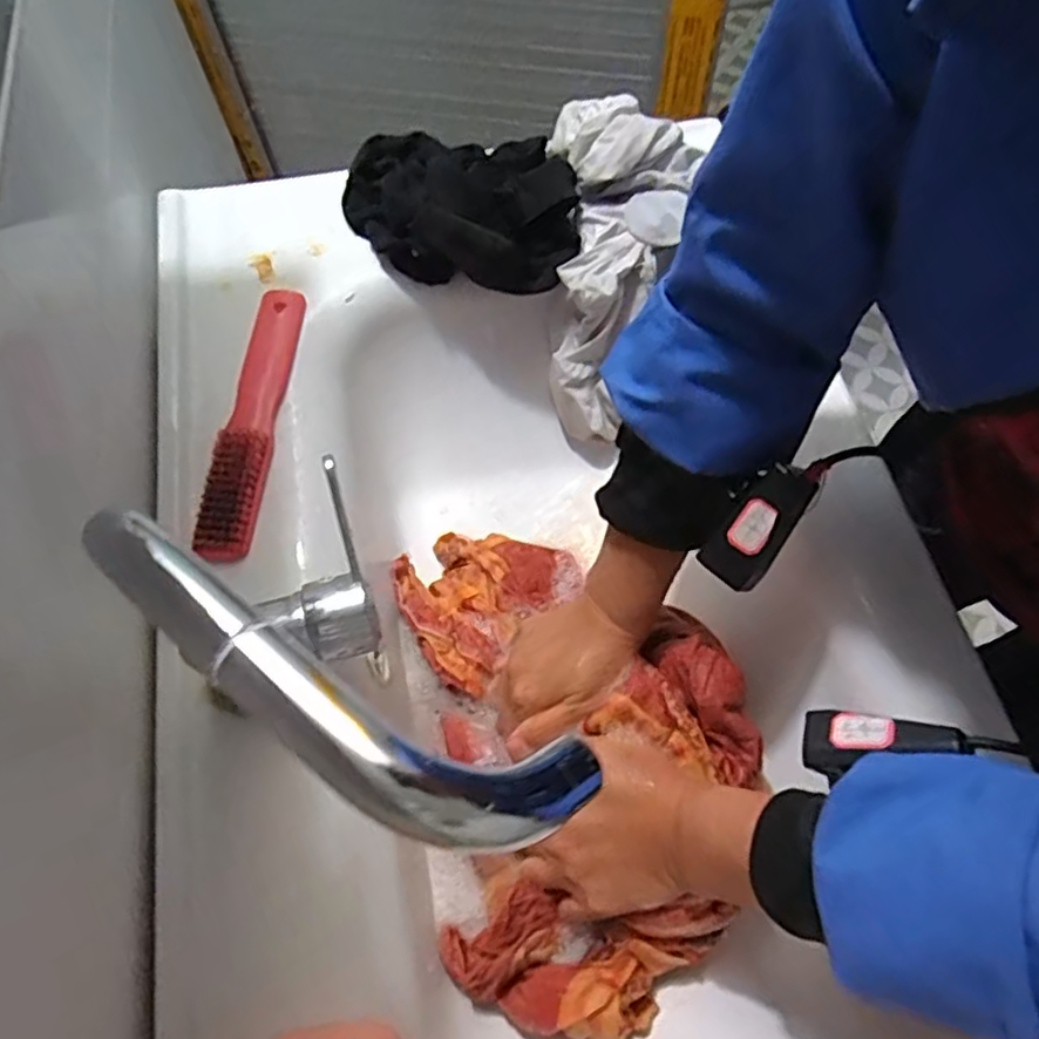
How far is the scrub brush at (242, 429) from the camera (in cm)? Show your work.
Edge pixels: (283, 289), (215, 564)
Actual span across the view ~ 19.1 cm
Span in pixels = sqrt((283 - 215)**2 + (564 - 289)**2) = 283 px
Focal length ~ 760 px
Depth = focal length * actual span / span in pixels = 760 * 19.1 / 283 = 51.3 cm
